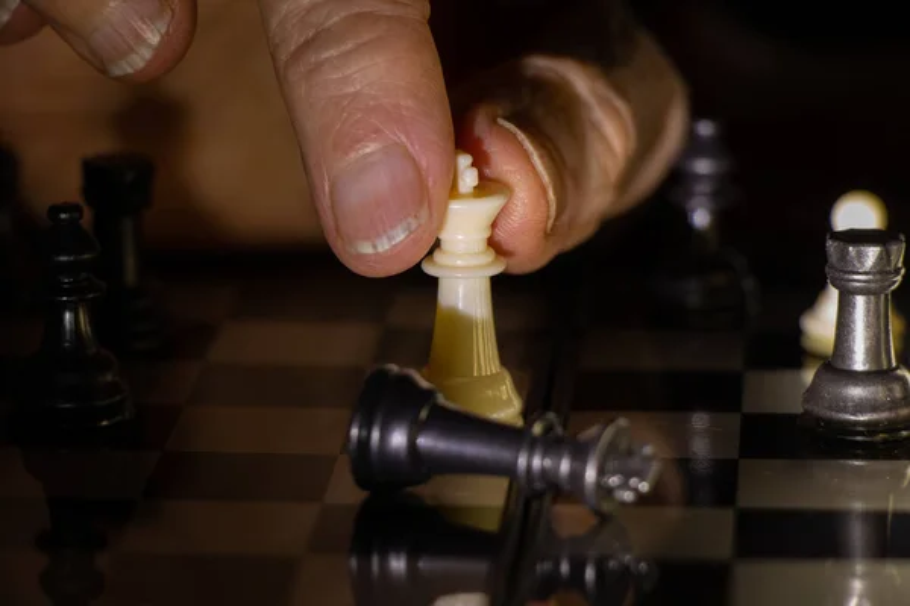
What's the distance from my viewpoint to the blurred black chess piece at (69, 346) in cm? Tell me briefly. Close to 30.0 centimeters.
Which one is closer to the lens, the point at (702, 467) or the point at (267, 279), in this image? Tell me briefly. The point at (702, 467) is in front.
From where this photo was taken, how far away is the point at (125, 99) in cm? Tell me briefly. About 39.6 centimeters.
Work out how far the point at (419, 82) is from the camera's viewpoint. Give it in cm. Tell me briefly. Estimated at 28.4 centimeters.
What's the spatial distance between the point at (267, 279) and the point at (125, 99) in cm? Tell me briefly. roughly 5.2 centimeters
